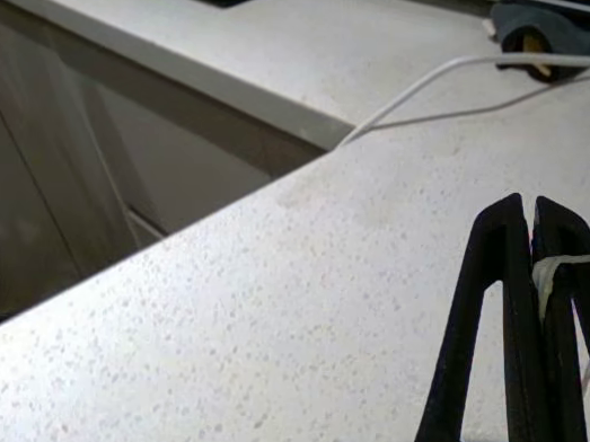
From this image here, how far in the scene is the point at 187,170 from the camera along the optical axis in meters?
1.05

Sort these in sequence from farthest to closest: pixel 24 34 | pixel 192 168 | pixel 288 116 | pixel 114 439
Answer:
pixel 24 34 → pixel 192 168 → pixel 288 116 → pixel 114 439

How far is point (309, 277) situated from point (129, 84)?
690mm

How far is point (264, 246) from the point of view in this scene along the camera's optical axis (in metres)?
0.48

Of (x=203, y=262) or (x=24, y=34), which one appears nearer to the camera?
(x=203, y=262)

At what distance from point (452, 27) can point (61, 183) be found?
46.13 inches

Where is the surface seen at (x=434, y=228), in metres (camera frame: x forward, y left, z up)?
(0.458, -0.088, -0.005)

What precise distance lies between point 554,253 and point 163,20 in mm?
864

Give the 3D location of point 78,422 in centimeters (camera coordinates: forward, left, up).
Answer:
(39.3, 10.4, -10.1)

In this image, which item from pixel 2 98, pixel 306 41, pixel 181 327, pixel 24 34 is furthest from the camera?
pixel 2 98

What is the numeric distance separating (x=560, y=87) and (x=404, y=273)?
256 mm

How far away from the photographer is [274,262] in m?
0.47

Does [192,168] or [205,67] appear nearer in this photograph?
[205,67]

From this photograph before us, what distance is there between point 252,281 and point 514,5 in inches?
15.36

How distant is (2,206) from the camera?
1676mm

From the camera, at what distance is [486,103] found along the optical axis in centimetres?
58.3

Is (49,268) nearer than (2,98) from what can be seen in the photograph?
No

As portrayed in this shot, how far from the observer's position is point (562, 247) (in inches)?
4.24

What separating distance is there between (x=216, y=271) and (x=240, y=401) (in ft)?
0.38

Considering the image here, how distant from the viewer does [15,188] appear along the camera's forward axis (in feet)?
5.50

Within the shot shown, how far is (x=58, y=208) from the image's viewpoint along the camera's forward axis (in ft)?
5.71

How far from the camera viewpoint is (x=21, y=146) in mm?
1654

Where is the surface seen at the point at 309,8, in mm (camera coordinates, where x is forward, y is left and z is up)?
(861, -21, 239)
